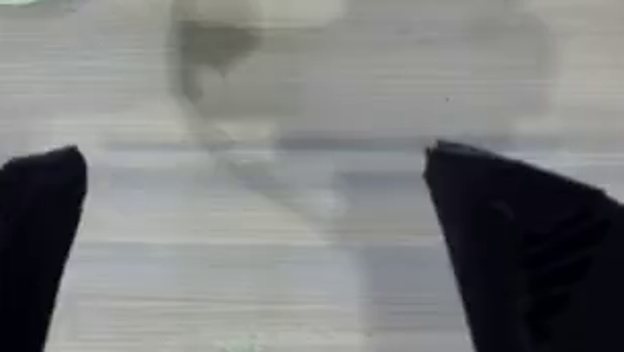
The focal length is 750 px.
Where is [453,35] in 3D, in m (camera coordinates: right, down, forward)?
(0.076, -0.076, 0.407)

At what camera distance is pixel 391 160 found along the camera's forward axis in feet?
1.40

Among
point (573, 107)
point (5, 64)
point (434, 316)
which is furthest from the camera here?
point (434, 316)

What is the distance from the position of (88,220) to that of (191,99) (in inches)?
3.67

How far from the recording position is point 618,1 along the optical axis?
0.41 metres

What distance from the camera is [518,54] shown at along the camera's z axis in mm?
412

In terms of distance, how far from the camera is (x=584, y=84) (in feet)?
1.38

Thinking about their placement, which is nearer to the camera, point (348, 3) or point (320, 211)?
point (348, 3)

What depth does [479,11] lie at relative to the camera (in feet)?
1.32

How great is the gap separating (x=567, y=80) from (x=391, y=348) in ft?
0.61

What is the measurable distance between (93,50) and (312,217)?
155 millimetres

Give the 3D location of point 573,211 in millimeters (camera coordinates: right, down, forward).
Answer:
(54, 7, 161)

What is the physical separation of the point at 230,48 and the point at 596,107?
0.20 meters

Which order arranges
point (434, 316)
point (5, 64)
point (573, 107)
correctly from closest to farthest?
point (5, 64)
point (573, 107)
point (434, 316)

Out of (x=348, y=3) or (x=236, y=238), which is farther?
(x=236, y=238)

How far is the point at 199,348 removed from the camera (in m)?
0.46

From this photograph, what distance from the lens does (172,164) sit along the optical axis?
1.375 ft

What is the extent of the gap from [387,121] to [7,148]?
21.4 cm

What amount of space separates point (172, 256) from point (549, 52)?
0.24 meters

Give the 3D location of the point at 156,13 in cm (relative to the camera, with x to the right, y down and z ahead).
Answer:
(-8.3, -8.7, 39.1)

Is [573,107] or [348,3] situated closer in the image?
[348,3]

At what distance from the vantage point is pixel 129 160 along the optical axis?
0.42m

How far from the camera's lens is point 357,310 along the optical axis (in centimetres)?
45.5
